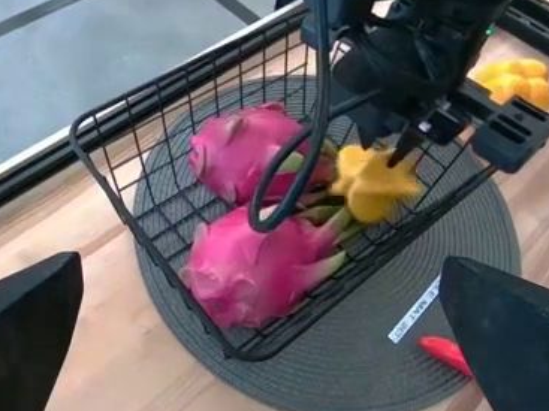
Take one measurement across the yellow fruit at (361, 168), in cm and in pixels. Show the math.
Real span ≈ 7.4 cm
Opposite edges: (341, 147), (398, 206)
Span in pixels = √((398 - 341)² + (206 - 147)²) = 82 px
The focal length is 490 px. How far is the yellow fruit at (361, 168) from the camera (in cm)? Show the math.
Distance = focal length · real span / span in pixels = 490 · 7.4 / 82 = 44.2 cm
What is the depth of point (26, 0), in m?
2.085
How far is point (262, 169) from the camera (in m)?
0.406
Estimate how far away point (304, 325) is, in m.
0.412
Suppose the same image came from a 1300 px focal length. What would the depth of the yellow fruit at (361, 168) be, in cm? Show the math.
Distance = focal length · real span / span in pixels = 1300 · 7.4 / 82 = 117.3 cm
